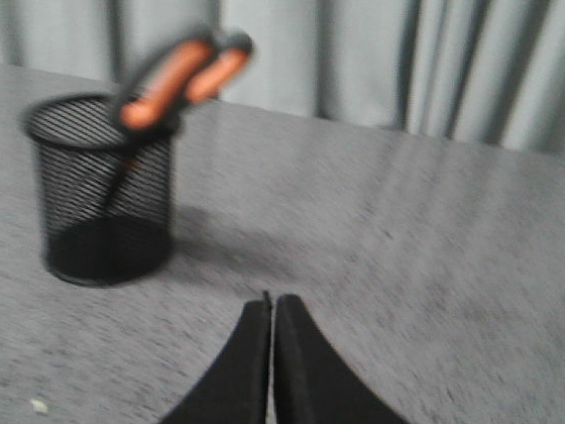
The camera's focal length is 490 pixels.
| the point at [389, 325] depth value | 29.9 cm |
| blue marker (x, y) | Blue marker not visible |
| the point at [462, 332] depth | 30.0 cm |
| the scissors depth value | 23.3 cm |
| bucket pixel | [101, 197] |
